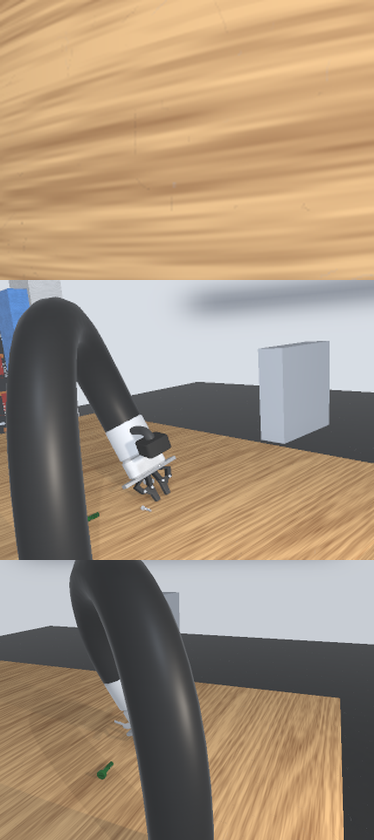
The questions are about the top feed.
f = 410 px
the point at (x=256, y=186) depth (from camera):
0.116 m
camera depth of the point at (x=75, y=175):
0.151 m
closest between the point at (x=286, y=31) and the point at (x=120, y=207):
The point at (x=286, y=31)
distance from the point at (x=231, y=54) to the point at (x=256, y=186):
0.040 m
